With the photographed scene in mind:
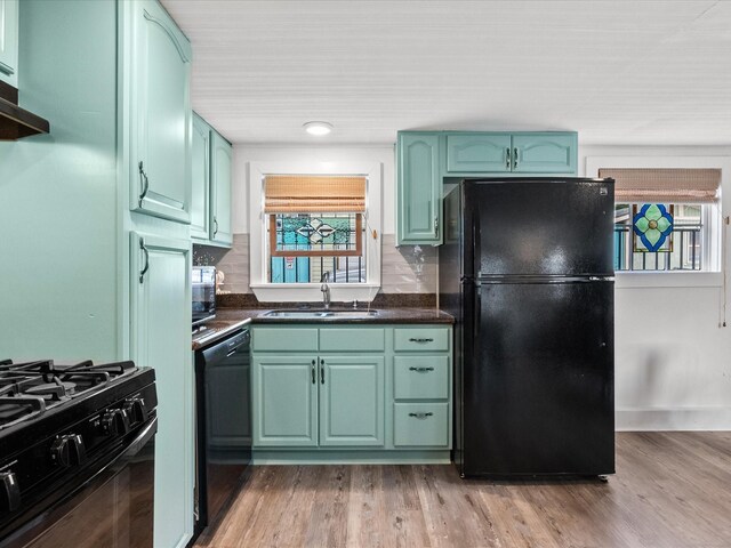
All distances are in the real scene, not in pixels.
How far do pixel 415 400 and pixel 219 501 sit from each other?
1.21 metres

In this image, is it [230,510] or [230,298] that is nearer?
[230,510]

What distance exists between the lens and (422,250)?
3461 mm

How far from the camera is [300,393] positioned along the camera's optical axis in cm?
277

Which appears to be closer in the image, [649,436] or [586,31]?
[586,31]

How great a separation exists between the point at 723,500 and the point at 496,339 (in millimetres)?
1384

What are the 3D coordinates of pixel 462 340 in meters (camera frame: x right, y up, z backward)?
(0.55, -0.38, -2.61)

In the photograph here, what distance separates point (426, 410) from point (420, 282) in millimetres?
1025

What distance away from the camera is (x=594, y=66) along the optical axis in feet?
6.95

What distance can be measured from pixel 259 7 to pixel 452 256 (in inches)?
68.0

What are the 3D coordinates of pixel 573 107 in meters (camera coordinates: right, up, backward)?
(1.20, 0.96, -2.65)

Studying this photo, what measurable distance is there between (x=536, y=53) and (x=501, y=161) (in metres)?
1.13

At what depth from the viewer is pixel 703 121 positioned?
9.55 ft

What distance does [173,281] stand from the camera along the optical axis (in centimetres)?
167

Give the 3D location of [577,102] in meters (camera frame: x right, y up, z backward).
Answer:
(1.18, 0.96, -2.56)

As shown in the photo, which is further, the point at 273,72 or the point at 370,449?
the point at 370,449

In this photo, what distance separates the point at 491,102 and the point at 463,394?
64.7 inches

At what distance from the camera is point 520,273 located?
2.53 m

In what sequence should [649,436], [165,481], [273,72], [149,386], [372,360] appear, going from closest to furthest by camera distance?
1. [149,386]
2. [165,481]
3. [273,72]
4. [372,360]
5. [649,436]

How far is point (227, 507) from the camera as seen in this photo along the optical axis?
90.0 inches

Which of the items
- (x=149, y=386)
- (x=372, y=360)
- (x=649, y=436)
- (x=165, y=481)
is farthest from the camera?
(x=649, y=436)

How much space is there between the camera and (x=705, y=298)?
137 inches

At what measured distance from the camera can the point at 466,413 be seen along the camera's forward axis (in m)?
2.57
